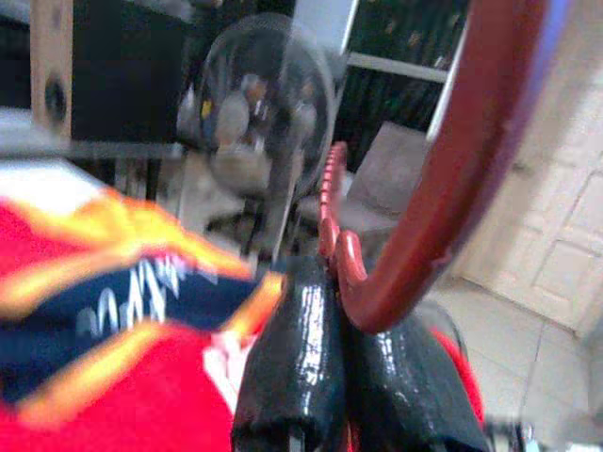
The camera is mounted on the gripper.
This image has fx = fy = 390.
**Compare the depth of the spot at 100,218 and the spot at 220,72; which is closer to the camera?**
The spot at 100,218.

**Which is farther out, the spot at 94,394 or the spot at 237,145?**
The spot at 237,145.

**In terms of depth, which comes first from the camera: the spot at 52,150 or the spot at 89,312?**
The spot at 89,312.

